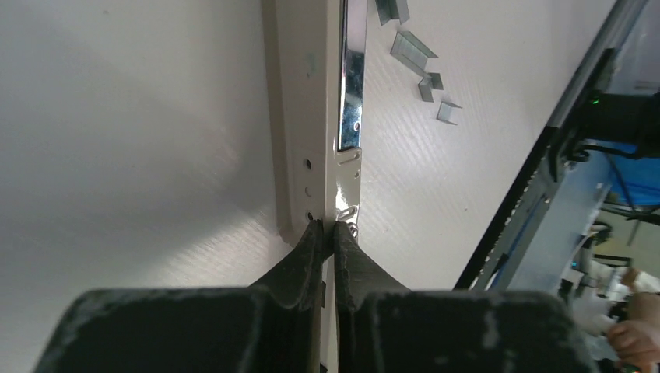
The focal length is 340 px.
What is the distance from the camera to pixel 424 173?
0.789ft

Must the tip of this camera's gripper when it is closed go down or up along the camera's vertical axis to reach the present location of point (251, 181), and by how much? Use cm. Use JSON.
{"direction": "up", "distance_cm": 2.1}

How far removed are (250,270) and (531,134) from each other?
1.138 ft

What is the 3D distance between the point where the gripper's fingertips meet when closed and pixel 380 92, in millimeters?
85

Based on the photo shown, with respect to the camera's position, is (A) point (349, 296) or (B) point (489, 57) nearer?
(A) point (349, 296)

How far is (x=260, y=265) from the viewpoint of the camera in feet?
0.54

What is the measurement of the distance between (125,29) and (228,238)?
0.09 metres

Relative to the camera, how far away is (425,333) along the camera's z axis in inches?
1.23

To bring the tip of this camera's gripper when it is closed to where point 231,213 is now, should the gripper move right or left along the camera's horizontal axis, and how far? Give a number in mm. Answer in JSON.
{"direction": "left", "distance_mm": 41}

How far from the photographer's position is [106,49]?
0.10 meters

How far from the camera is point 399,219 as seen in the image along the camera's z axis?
0.24 meters

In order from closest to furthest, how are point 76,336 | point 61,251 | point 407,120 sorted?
point 76,336 → point 61,251 → point 407,120

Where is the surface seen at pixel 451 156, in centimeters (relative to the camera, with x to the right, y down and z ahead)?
(9.2, -2.6, 26.1)

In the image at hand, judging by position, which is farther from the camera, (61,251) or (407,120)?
(407,120)

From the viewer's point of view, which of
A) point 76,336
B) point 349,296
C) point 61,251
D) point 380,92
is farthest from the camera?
point 380,92

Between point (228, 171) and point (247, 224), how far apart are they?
2.7 centimetres

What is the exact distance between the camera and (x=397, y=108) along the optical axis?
0.20m

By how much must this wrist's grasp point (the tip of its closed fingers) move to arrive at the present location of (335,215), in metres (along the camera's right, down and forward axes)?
(0.003, -0.006, -0.011)

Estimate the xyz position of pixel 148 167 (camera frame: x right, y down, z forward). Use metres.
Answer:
(-0.065, -0.008, 0.117)

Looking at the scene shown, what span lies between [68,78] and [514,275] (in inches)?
20.58

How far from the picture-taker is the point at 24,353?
108 mm

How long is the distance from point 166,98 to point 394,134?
0.13m

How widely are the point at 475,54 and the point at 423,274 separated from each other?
178 millimetres

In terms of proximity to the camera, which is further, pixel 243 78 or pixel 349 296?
pixel 243 78

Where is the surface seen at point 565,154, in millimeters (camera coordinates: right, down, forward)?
(308, -47, 441)

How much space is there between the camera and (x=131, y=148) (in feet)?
0.37

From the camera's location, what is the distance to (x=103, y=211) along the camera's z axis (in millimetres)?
111
